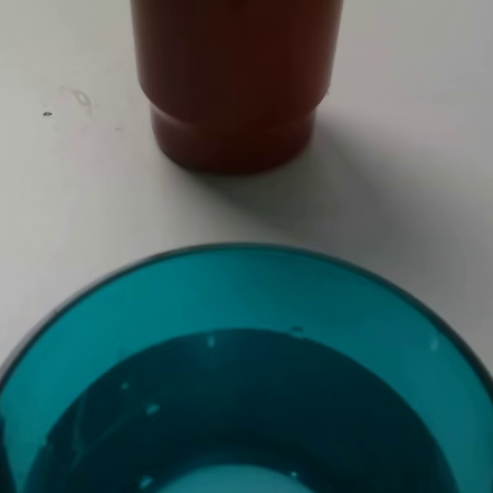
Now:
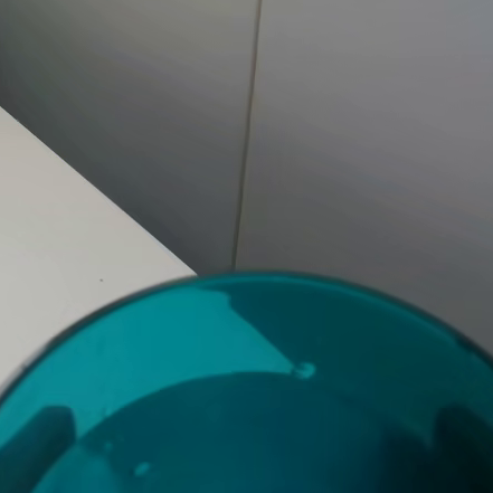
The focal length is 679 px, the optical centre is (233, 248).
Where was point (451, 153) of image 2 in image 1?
out of view
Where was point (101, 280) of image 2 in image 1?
out of view
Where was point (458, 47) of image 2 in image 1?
out of view
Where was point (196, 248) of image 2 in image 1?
out of view
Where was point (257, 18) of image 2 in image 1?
out of view
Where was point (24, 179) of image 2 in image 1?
out of view
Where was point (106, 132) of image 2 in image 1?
out of view
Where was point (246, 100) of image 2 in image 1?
out of view
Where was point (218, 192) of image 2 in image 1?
out of view
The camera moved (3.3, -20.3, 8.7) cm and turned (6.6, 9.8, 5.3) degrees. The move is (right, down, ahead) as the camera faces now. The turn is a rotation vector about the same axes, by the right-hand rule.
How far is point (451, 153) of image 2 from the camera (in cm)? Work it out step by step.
Match in image 1: out of view, so can't triangulate
Depth ≈ 36.5 cm
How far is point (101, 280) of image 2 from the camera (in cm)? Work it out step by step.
Match in image 1: out of view, so can't triangulate
Depth ≈ 39.0 cm
